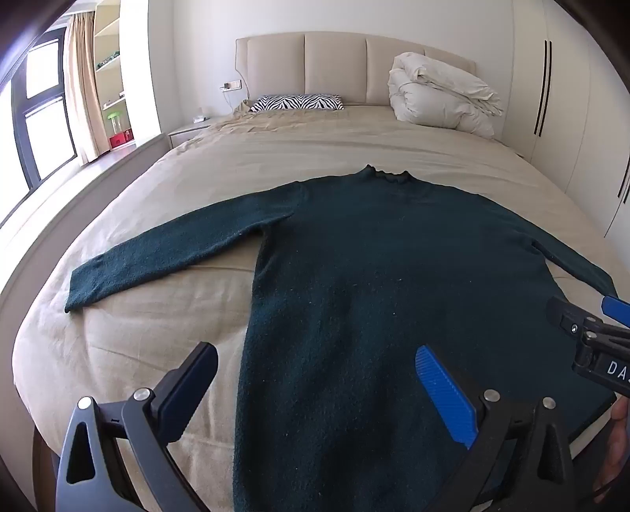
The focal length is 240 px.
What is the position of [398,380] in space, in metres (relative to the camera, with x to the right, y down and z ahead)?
(0.069, 0.090, 0.173)

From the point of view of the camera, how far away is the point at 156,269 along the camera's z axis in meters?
0.255

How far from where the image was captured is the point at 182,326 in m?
0.213

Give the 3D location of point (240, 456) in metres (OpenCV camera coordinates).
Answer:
(-0.052, 0.131, 0.127)

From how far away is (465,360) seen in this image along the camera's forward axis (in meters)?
0.179

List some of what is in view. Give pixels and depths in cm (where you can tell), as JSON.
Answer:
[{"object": "dark green long-sleeved sweater", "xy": [378, 284], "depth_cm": 24.9}, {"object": "window", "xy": [36, 118]}, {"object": "folded white duvet", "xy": [441, 95], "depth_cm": 84.3}, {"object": "beige bed", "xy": [276, 158], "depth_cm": 53.8}, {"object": "padded headboard", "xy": [335, 67], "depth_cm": 123.8}, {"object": "zebra-patterned pillow", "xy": [295, 103], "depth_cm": 126.5}]

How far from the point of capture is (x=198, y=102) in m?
1.604

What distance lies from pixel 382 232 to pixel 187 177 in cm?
46.4

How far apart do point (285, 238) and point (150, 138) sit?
6.558ft

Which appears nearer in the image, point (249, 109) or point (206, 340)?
point (206, 340)

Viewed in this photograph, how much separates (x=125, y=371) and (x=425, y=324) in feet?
0.993

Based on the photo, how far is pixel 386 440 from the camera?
5.46 inches

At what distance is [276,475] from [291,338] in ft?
0.386

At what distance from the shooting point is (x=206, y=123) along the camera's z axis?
59.01 inches

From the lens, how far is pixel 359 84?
4.284 ft

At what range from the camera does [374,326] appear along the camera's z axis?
0.212 m

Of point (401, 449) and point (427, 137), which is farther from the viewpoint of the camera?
point (427, 137)

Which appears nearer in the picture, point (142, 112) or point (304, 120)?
point (304, 120)
